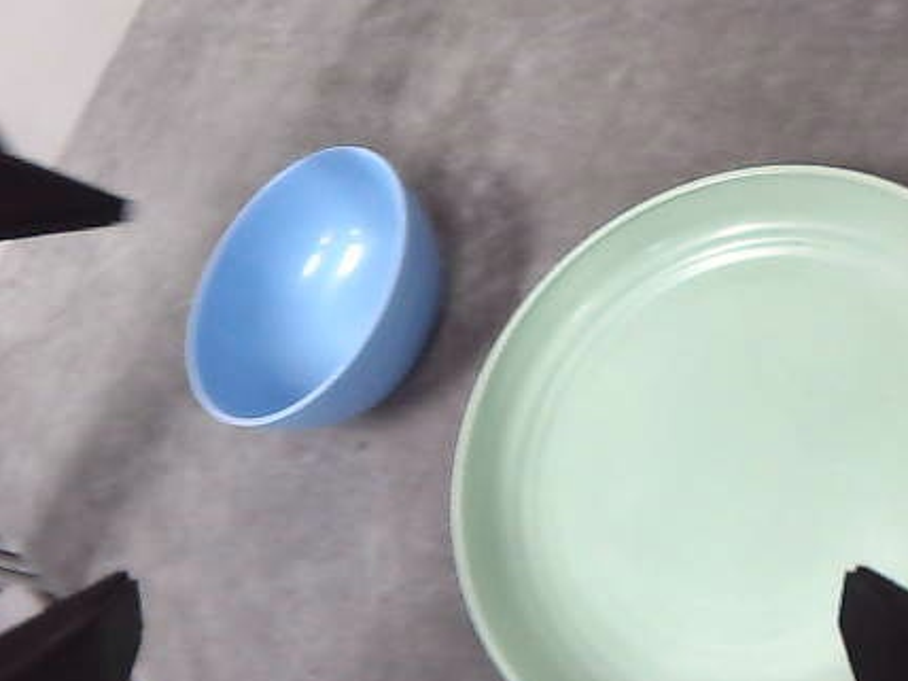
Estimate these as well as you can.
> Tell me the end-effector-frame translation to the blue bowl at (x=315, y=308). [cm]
8.9 centimetres left; 7.4 centimetres down; 35.9 centimetres forward
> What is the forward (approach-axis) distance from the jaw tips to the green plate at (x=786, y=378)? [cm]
19.3 centimetres
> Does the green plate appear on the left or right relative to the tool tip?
right
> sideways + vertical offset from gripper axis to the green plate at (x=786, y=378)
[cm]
9.8 centimetres right; 4.6 centimetres down
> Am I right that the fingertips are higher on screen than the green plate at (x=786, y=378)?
no
